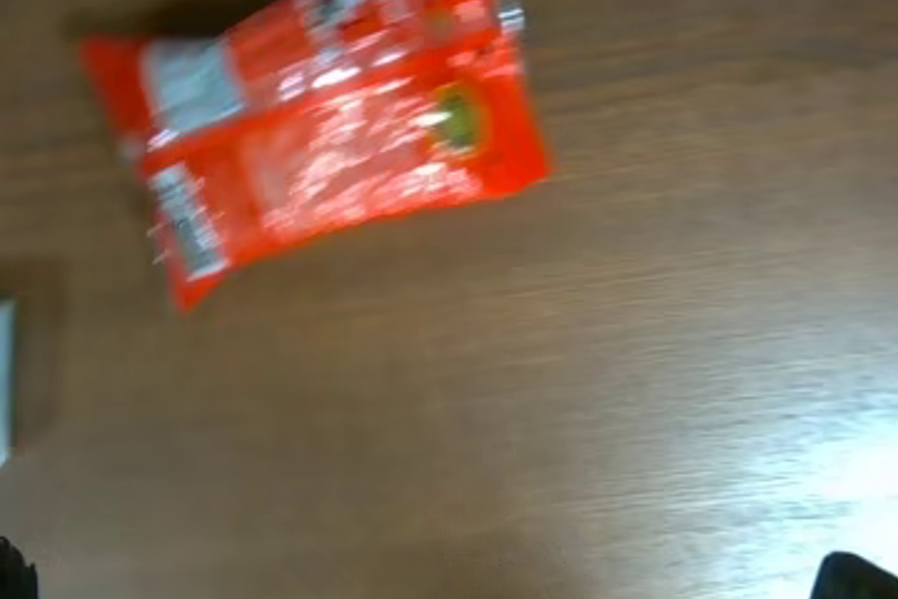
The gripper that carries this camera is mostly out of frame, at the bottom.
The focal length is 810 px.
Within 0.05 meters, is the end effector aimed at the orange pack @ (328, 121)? Yes.
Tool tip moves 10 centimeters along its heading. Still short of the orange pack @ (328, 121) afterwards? Yes.
